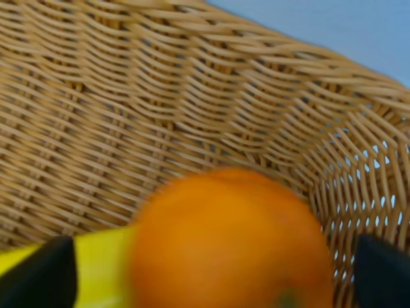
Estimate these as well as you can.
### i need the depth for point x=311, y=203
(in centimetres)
around 21 centimetres

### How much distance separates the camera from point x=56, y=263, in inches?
around 4 inches

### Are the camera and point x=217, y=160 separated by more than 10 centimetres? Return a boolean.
true

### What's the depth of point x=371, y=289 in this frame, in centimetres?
around 11 centimetres

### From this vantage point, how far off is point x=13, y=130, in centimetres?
around 20 centimetres

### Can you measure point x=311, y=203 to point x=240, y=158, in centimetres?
around 5 centimetres

